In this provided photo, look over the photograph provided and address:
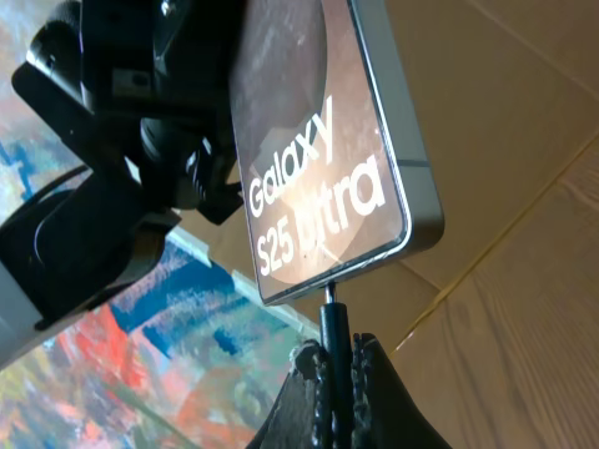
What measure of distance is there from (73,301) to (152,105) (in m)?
0.116

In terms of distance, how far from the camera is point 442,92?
601mm

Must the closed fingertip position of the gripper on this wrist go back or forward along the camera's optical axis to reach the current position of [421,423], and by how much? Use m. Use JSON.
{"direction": "back", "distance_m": 0.033}

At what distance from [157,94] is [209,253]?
65.3cm

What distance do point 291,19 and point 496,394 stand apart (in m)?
0.456

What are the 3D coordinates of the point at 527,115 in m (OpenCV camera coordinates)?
(0.342, -0.164, 0.579)

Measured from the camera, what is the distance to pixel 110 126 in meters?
0.229

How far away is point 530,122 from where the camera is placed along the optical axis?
0.581 m

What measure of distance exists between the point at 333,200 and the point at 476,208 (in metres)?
0.624

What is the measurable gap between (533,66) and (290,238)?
61.6 centimetres

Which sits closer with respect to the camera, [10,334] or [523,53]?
[10,334]

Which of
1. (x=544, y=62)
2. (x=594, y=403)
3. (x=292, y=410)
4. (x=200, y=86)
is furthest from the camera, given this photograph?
(x=544, y=62)

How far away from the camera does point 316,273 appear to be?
92 millimetres

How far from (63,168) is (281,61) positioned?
0.882 metres

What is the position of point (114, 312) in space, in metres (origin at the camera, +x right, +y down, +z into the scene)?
(-0.398, 0.190, 0.907)

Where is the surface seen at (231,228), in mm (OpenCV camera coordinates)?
(-124, 8, 767)

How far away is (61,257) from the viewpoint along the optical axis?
0.700 feet

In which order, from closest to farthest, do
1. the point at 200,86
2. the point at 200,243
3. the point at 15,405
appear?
the point at 200,86
the point at 200,243
the point at 15,405

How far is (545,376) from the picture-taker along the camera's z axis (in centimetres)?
37.6

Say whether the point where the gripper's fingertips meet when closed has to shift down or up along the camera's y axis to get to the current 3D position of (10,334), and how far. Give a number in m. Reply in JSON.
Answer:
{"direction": "down", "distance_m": 0.022}

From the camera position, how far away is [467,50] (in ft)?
1.888

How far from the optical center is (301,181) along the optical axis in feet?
0.319

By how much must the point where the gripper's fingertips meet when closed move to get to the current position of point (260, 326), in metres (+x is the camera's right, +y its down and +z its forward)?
(-0.085, 0.171, 0.734)

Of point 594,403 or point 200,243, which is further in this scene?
point 200,243

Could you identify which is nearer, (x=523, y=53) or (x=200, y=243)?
(x=523, y=53)

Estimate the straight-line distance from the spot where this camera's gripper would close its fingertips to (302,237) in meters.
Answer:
0.032

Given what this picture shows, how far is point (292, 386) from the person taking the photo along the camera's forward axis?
0.074 metres
